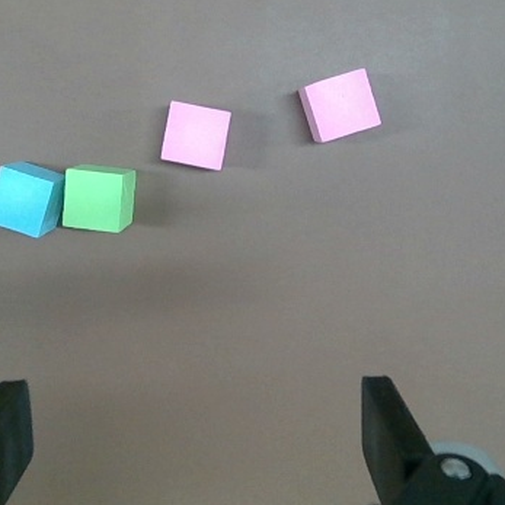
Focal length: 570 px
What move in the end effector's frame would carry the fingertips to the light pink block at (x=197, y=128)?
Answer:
Left by 23 mm, up by 65 mm and forward by 413 mm.
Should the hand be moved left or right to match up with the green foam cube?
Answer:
Left.
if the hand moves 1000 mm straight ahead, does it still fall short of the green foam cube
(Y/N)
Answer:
N.
